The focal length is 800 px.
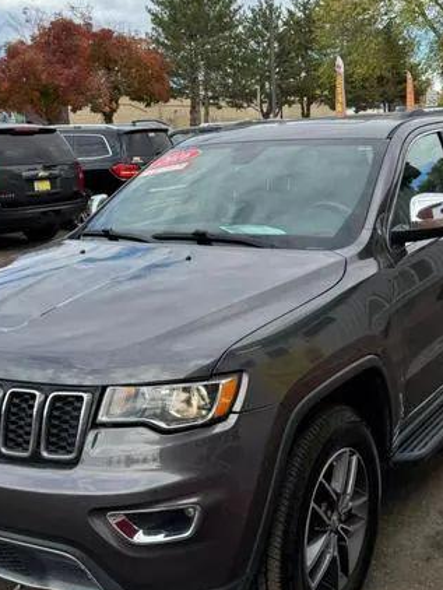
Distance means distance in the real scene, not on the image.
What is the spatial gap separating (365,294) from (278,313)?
0.52 m

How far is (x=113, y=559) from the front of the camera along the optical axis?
7.40 ft

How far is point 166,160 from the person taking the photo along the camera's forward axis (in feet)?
13.9

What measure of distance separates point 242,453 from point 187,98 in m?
63.1

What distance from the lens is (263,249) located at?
10.4ft

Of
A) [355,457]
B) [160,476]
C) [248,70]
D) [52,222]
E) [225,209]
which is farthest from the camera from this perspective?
[248,70]

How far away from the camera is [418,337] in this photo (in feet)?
10.9

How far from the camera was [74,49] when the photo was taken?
37.6m

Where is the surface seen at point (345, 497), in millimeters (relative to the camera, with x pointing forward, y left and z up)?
(2796, -434, -703)

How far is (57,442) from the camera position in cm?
231

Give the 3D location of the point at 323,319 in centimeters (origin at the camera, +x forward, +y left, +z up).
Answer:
(265, -34, -8)

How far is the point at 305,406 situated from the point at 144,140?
38.8 ft

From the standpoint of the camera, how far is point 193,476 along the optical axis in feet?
7.25

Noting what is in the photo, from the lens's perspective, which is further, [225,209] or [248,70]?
[248,70]

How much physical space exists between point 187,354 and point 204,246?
3.44 feet

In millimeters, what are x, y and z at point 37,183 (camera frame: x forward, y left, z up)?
(10547, 2448, 1477)

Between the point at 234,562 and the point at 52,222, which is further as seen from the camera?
the point at 52,222

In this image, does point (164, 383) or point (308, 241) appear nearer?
point (164, 383)

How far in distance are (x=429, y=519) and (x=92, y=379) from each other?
6.24 feet

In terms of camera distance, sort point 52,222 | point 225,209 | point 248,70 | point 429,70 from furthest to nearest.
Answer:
point 248,70 > point 429,70 > point 52,222 > point 225,209

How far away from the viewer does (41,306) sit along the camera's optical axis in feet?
8.90

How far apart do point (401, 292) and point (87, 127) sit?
36.6ft

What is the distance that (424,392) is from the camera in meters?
3.44
